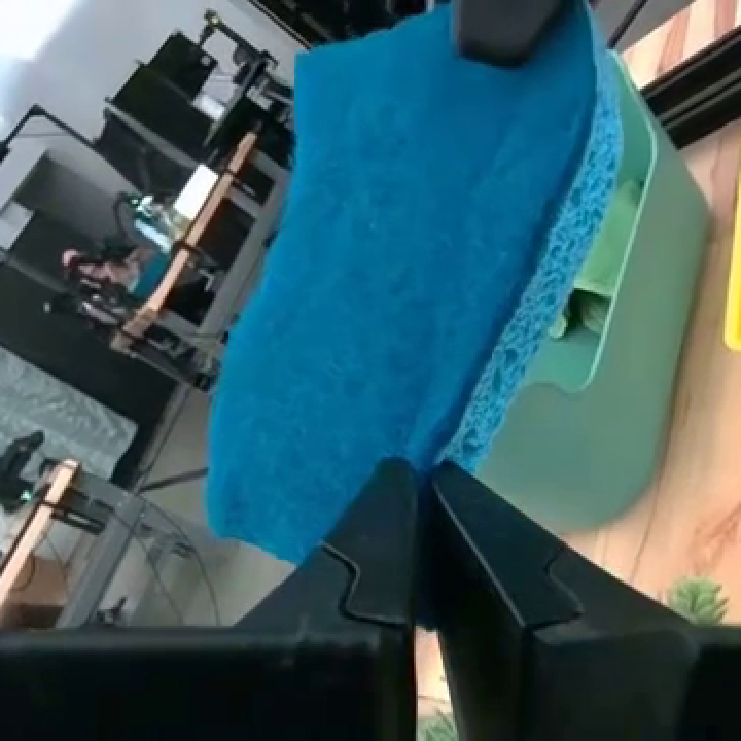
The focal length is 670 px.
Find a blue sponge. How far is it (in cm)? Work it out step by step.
Location: (453, 173)
Edge pixels: (275, 242), (555, 312)
Size in pixels = sqrt((555 - 275)**2 + (312 - 242)**2) = 289 px
Actual size ~ 5.3 cm
Distance from the camera = focal length * actual size / size in pixels = 670 * 5.3 / 289 = 12.3 cm
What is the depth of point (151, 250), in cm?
358.8
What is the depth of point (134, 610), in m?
3.225
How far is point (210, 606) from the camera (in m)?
2.903
